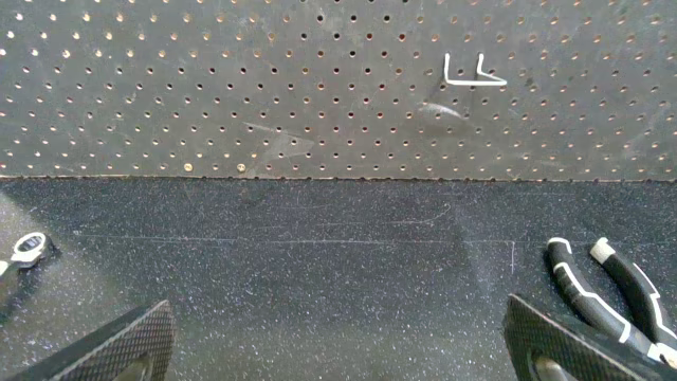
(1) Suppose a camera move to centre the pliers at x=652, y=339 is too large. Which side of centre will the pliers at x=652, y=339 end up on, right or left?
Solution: left
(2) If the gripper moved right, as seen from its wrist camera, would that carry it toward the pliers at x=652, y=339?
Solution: yes
